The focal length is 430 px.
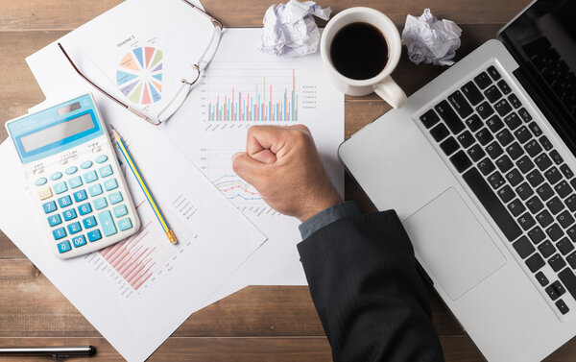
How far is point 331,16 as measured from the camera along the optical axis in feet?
2.19

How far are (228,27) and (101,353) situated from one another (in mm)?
541

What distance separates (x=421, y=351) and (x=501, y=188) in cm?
25

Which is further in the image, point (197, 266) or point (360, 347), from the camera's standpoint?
point (197, 266)

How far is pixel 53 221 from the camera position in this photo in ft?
2.11

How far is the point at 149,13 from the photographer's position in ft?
2.23

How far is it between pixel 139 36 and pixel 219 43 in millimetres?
128

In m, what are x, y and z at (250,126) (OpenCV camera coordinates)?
(-0.06, -0.09, 0.66)

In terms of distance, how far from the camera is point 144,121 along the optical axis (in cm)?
67

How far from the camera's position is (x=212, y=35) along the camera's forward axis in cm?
67

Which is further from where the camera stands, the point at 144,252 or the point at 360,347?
the point at 144,252

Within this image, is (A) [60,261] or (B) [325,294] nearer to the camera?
(B) [325,294]

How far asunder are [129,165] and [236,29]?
27cm

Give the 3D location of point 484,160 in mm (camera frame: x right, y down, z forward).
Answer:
(271, -28, 589)

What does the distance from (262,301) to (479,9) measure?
0.56m

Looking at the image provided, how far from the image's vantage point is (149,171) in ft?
2.18

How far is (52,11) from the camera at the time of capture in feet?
2.24

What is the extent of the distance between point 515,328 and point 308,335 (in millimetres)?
286

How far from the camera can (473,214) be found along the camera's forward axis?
591mm

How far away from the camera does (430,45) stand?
62cm

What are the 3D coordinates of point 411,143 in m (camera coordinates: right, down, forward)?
(0.17, -0.05, 0.60)
